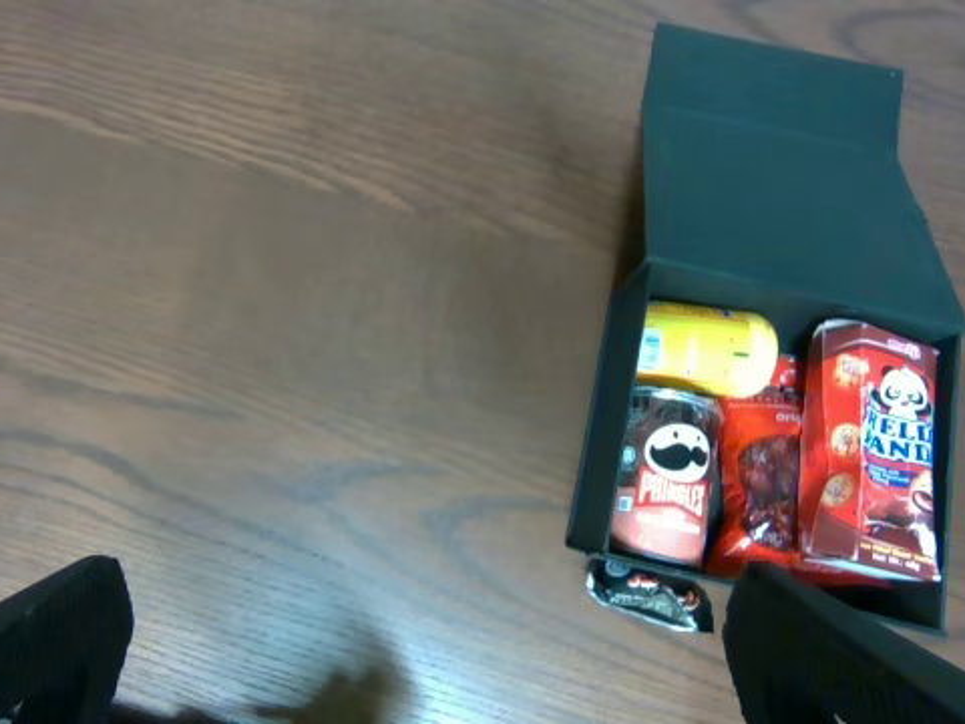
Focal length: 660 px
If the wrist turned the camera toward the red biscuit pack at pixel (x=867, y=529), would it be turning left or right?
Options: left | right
right

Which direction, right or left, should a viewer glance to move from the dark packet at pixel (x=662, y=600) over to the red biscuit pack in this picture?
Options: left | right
right

